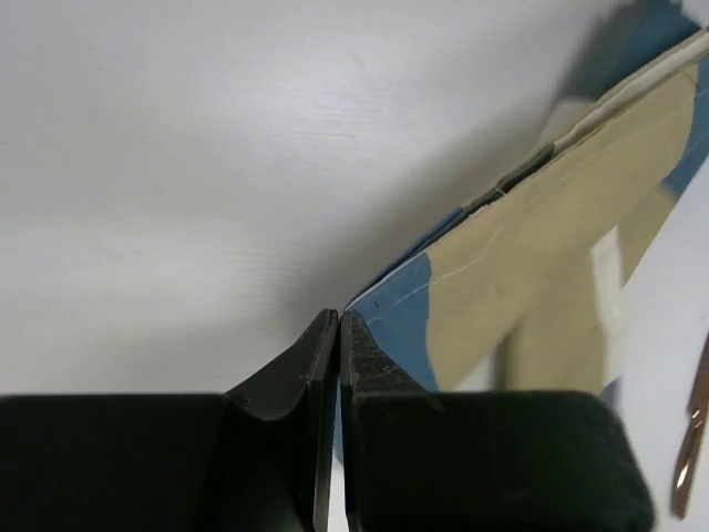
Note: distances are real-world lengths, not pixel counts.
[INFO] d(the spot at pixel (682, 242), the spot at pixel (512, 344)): 17.9 cm
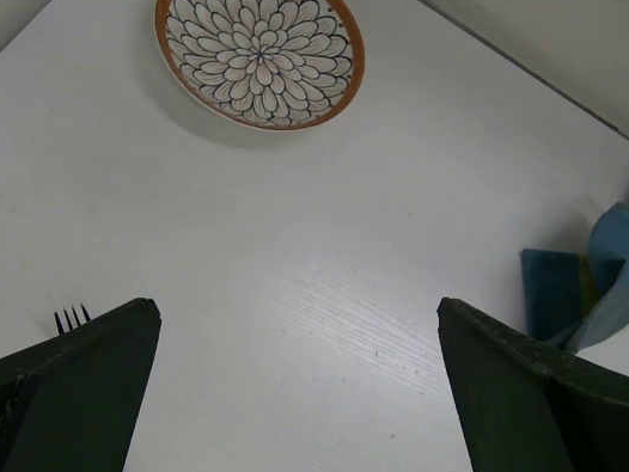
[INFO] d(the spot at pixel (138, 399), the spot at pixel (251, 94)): 38.7 cm
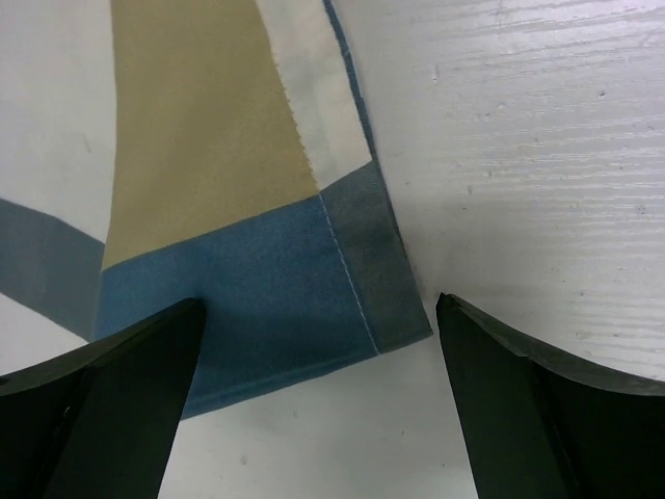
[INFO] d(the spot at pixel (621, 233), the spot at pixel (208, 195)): 14.3 cm
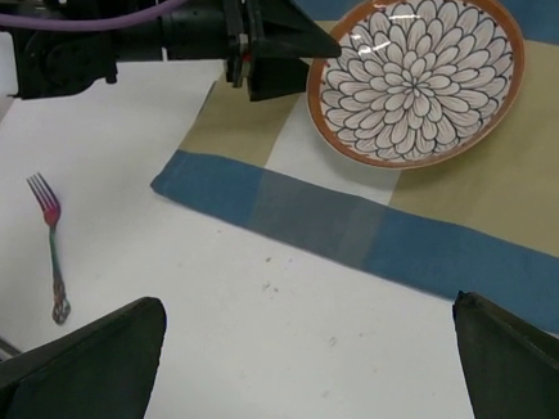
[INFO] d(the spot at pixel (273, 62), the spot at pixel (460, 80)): 18.3 cm
